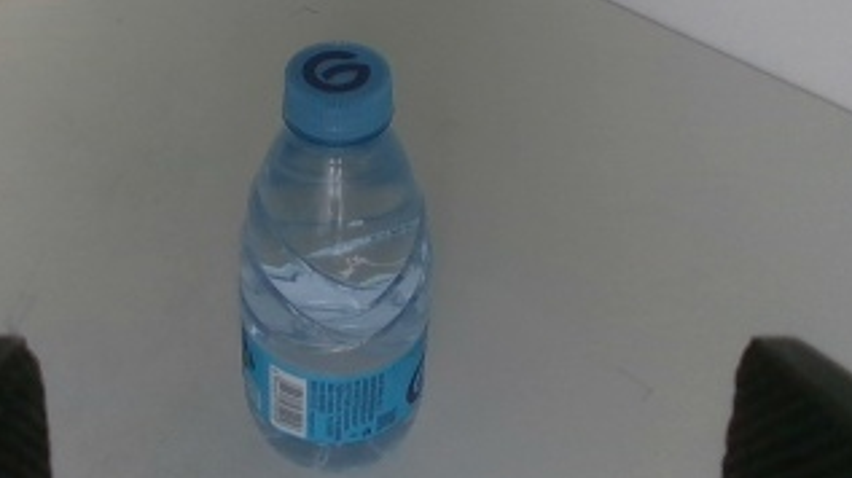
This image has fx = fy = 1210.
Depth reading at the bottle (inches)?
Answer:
Roughly 14.5 in.
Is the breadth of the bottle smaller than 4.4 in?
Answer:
Yes.
